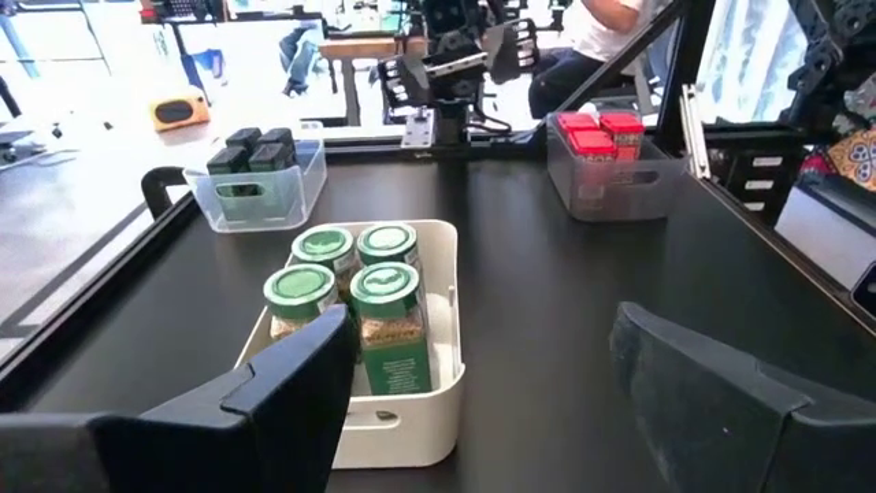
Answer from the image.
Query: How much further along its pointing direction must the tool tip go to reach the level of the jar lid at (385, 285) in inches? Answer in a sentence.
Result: Along the gripper's pointing direction, the jar lid at (385, 285) lies ahead of the fingertips by 6.2 inches.
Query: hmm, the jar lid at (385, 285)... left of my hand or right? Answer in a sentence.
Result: To center on the jar lid at (385, 285), the arm must translate left.
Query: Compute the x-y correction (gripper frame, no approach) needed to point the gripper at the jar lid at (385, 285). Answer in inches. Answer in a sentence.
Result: The in-plane displacement from the gripper axis to the jar lid at (385, 285) amounts to 1.8 inches left and 2.3 inches down.
